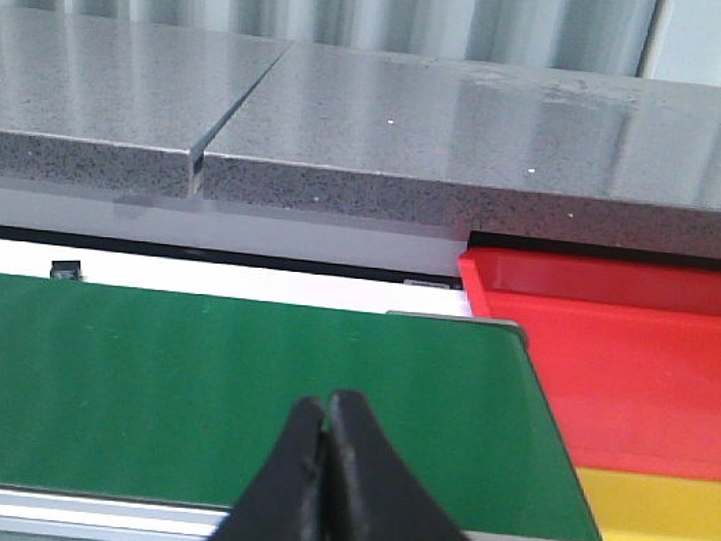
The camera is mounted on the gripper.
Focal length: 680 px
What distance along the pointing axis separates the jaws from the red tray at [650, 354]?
The red tray at [650, 354] is 34 cm ahead.

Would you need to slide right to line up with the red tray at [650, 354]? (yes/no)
yes

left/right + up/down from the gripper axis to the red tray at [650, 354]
Go 23 cm to the right and 16 cm down.

